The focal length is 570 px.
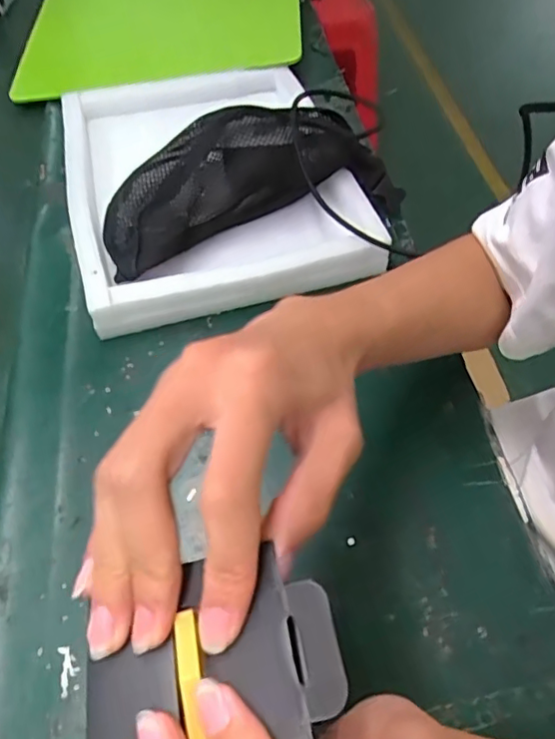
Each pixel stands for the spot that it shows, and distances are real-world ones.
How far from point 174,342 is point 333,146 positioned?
25.6 centimetres

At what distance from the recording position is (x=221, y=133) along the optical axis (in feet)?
1.76

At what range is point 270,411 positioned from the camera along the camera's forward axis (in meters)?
0.20

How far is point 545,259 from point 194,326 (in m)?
0.31

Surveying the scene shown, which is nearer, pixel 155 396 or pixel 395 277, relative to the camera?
pixel 155 396

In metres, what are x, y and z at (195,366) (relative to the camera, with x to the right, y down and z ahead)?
(-0.032, -0.001, 0.219)

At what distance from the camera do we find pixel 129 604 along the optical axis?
19.5cm

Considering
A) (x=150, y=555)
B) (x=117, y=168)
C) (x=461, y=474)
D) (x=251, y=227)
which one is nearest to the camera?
(x=150, y=555)

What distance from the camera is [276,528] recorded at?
205 mm

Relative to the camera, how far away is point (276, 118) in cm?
57.0

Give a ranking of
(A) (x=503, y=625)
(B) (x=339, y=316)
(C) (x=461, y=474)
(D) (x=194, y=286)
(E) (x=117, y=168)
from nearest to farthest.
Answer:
(B) (x=339, y=316), (A) (x=503, y=625), (C) (x=461, y=474), (D) (x=194, y=286), (E) (x=117, y=168)

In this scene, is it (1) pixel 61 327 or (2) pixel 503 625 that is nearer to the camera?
(2) pixel 503 625

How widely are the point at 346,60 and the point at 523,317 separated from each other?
55.86 inches

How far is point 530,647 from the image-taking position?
14.73 inches

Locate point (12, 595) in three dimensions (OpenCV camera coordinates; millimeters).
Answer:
(-187, 160, 400)

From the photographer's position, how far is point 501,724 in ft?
1.15

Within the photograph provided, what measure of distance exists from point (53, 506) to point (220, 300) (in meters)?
0.23

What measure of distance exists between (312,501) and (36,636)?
0.28 meters

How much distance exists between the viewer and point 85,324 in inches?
21.58

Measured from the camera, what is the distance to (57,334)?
0.54 meters

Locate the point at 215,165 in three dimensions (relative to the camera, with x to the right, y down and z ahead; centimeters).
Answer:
(-6.0, -19.6, 53.9)

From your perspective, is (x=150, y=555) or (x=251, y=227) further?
(x=251, y=227)

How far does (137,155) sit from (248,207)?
0.32 m
